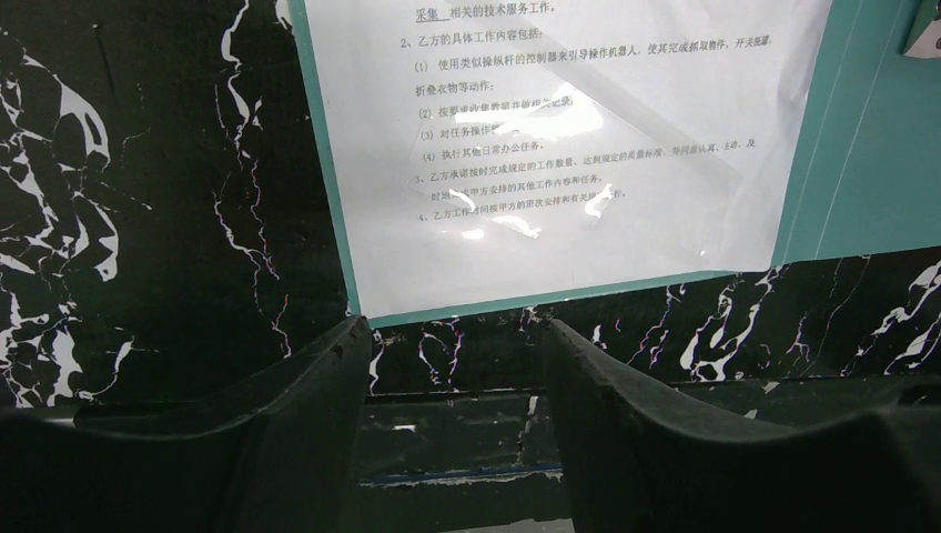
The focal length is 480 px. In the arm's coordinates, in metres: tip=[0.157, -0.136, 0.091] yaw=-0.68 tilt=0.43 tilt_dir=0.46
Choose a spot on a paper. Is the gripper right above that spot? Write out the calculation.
Paper: at (563, 132)
Where the gripper would land: (424, 232)
Offset right in the image: about 0.061 m
Offset up in the image: about 0.043 m
Image right, in the arm's axes = (cos(yaw), sin(yaw)) = (cos(-0.68), sin(-0.68)) = (0.778, -0.629)
Image up, in the arm's axes = (-sin(yaw), cos(yaw)) = (0.629, 0.778)
Move = offset right * image right + offset up * image up = 0.061 * (0.778, -0.629) + 0.043 * (0.629, 0.778) = (0.075, -0.005) m
New position = tip + move = (0.157, -0.136) + (0.075, -0.005) = (0.232, -0.141) m
Length of the move = sqrt(0.075^2 + (-0.005)^2) = 0.075 m
Lined up (within 0.02 m)? 0.075 >= 0.02, so no
